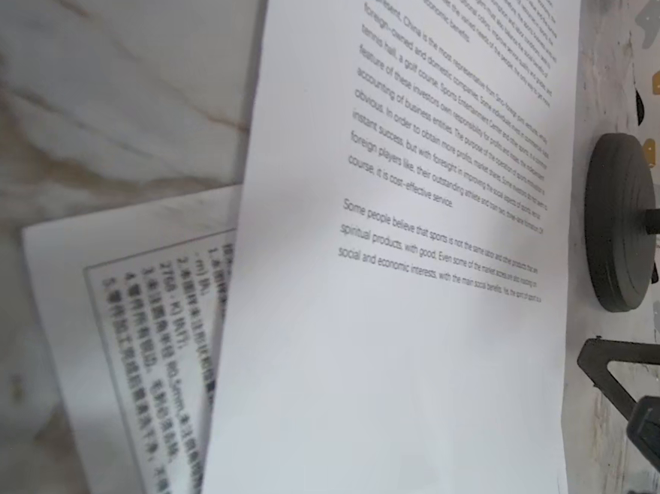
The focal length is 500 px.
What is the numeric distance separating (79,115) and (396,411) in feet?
0.375

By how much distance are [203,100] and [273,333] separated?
0.175 ft

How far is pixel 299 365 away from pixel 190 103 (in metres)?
0.065

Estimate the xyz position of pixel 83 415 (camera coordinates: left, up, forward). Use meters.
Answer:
(0.043, -0.029, 0.101)

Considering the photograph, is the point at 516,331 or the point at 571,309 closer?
the point at 516,331

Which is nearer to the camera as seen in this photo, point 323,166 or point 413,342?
point 323,166

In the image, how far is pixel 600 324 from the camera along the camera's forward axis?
297mm

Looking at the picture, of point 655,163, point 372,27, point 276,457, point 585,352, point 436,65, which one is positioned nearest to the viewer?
point 276,457

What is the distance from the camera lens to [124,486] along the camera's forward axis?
106 mm

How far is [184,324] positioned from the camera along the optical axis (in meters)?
0.114

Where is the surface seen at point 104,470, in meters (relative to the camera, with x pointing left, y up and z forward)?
(0.041, -0.039, 0.104)

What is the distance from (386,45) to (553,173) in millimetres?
134

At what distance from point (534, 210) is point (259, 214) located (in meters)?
0.155

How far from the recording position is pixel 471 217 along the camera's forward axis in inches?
7.53

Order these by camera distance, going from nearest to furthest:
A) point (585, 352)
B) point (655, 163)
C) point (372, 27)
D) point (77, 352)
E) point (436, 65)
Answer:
point (77, 352), point (372, 27), point (436, 65), point (585, 352), point (655, 163)

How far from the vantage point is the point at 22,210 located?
0.313 feet

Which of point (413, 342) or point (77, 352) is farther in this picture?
point (413, 342)

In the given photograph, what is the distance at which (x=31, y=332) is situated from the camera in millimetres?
96

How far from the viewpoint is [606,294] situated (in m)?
0.289

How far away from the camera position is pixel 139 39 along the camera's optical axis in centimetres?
10.8

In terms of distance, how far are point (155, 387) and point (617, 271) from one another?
0.877ft

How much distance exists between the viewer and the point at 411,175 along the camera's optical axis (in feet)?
0.545

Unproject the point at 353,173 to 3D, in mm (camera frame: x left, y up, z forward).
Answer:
(-8, 20, 148)
